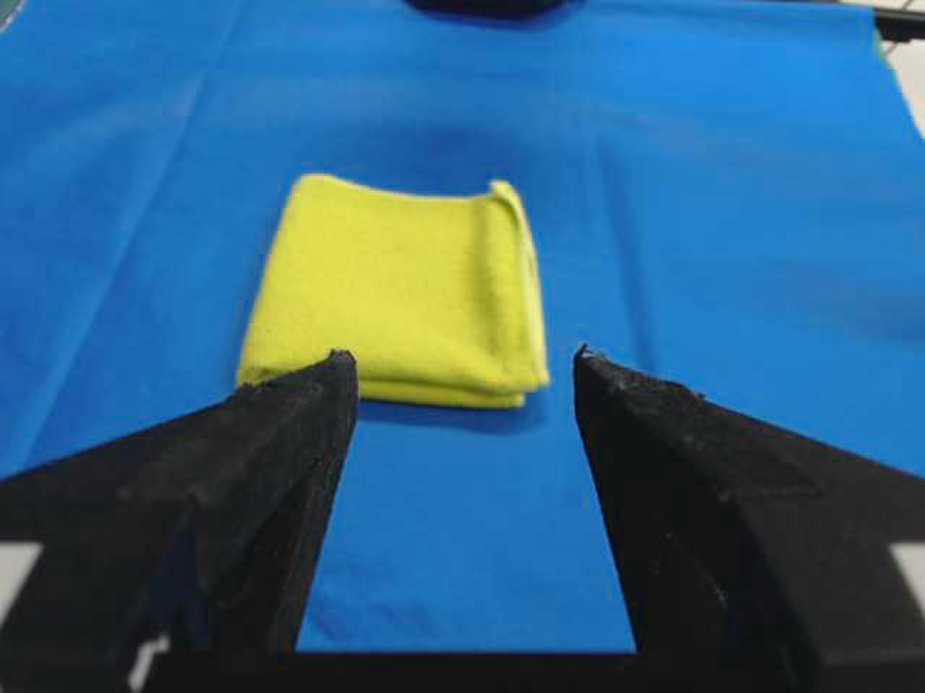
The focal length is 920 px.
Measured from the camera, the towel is 48.1 cm away.
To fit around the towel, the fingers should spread 14.3 cm.
